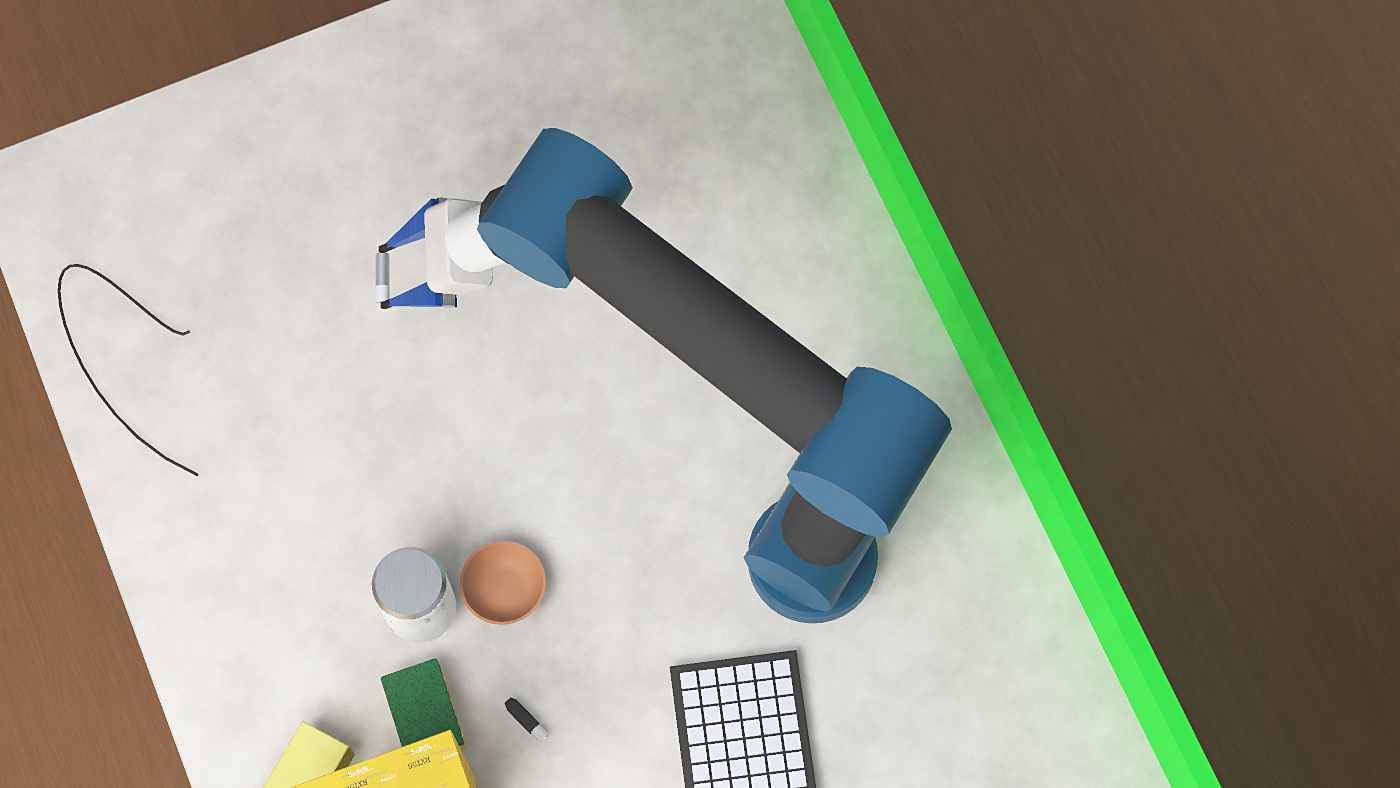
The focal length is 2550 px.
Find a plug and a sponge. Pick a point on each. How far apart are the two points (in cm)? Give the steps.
Plug: pixel (526, 719), depth ≈ 256.9 cm
Sponge: pixel (421, 703), depth ≈ 255.2 cm
Offset across the image ≈ 10.6 cm
Depth offset = 256.9 - 255.2 = 1.7 cm
Straight-line distance = √(offset across the image² + depth offset²) = √(10.6² + 1.7²) = 10.7 cm
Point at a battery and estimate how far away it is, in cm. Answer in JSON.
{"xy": [382, 277], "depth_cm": 259.0}
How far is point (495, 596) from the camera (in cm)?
262.0
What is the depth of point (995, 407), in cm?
263.7
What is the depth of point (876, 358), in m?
2.704
